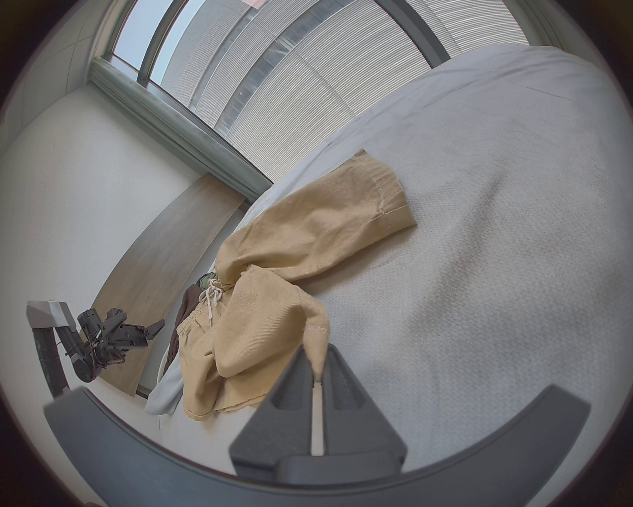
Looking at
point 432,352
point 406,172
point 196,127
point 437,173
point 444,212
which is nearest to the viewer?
point 432,352

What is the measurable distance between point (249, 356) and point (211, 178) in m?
1.485

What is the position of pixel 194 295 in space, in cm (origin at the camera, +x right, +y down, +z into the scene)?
(-38.3, 12.9, 45.9)

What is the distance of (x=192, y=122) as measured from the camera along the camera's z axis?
863 millimetres

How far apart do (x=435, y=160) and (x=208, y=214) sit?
4.219ft

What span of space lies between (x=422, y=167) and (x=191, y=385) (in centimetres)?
32.8

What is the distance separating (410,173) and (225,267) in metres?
0.323

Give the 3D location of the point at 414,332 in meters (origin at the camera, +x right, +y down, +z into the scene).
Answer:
(0.049, 0.039, 0.074)

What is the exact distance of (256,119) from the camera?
0.981 m

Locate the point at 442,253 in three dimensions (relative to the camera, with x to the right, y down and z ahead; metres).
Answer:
(0.072, -0.001, 0.084)

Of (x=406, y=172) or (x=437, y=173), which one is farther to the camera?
(x=406, y=172)

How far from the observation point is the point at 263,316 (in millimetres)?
103

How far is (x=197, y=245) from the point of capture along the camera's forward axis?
3.089ft

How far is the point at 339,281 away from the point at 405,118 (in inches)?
13.01

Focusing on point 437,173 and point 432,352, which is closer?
point 432,352

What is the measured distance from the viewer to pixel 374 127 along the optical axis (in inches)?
13.43

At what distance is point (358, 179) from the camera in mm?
185

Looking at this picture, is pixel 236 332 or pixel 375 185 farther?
pixel 375 185

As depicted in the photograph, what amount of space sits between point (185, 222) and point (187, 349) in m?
0.948

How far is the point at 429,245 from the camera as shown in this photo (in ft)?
0.307

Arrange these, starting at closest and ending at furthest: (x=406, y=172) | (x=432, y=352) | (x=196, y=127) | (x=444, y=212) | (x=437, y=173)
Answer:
(x=432, y=352) < (x=444, y=212) < (x=437, y=173) < (x=406, y=172) < (x=196, y=127)

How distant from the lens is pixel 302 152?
1.100 meters

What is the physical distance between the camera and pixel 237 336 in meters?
0.107
